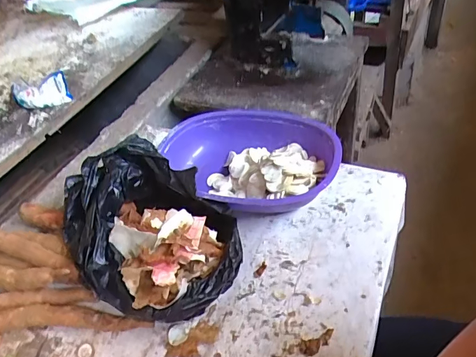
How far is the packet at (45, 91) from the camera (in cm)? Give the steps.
Edges: (14, 100), (67, 86)
Real size ≈ 12.5 cm
Apparent size = √((67 - 14)² + (100 - 86)²) = 55 px
Focal length ≈ 400 px
Distance = focal length × real size / apparent size = 400 × 12.5 / 55 = 90.9 cm
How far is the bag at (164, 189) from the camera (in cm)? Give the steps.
Edges: (143, 138), (144, 320)
Real size ≈ 26.4 cm
Apparent size = √((144 - 143)² + (320 - 138)²) = 182 px
Distance = focal length × real size / apparent size = 400 × 26.4 / 182 = 58.0 cm
